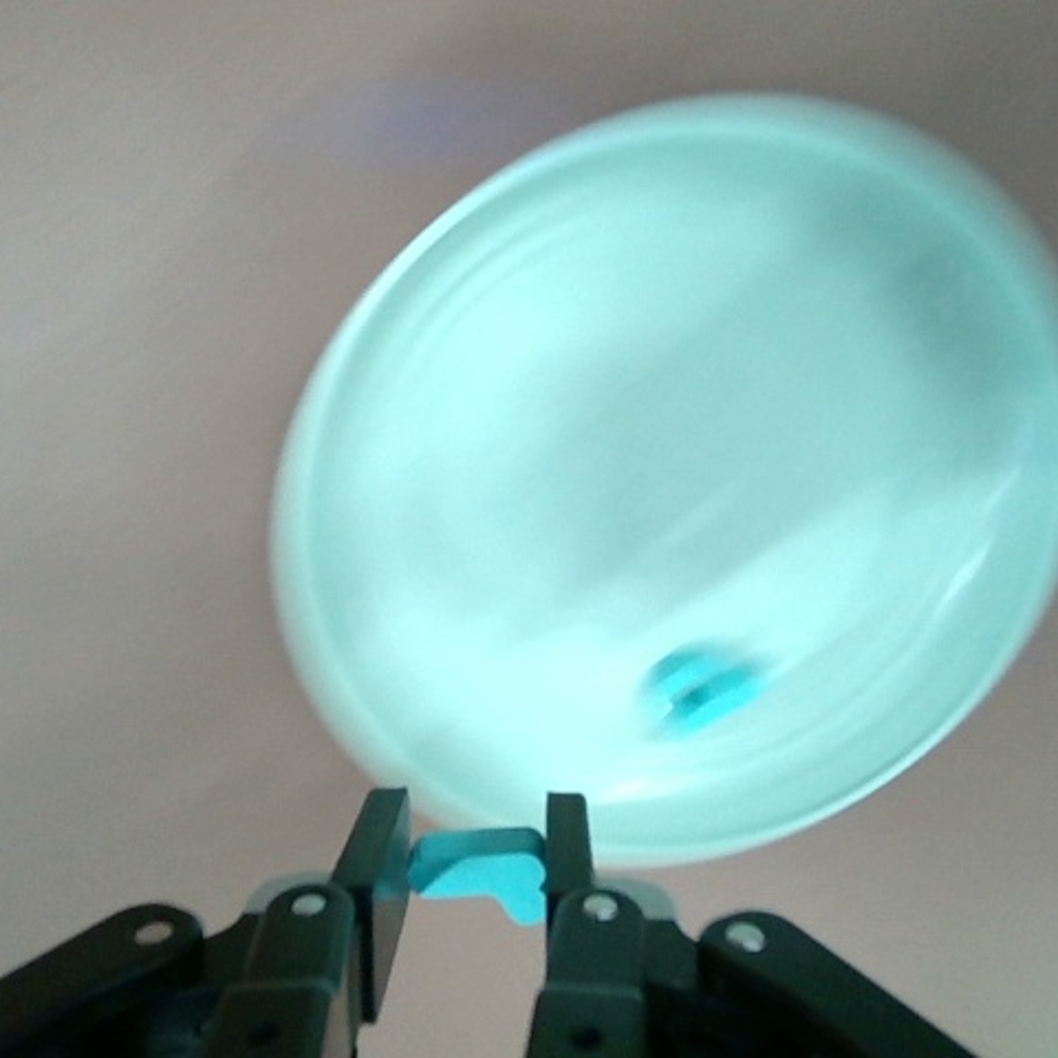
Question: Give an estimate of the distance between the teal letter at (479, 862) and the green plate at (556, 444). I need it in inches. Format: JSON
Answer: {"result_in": 4.2}

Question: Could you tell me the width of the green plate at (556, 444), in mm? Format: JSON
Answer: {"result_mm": 232}

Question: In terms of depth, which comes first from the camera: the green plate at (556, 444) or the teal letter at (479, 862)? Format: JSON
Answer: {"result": "teal letter"}

